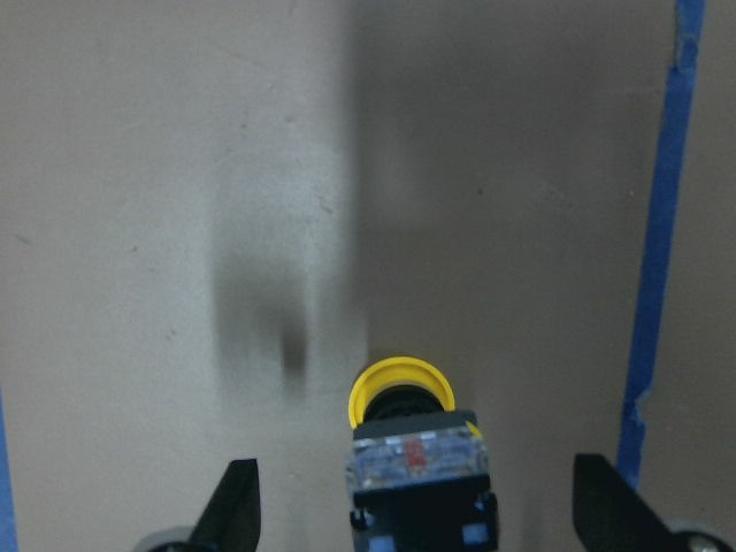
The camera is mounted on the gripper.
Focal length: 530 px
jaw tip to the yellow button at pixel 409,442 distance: 2.9 centimetres.
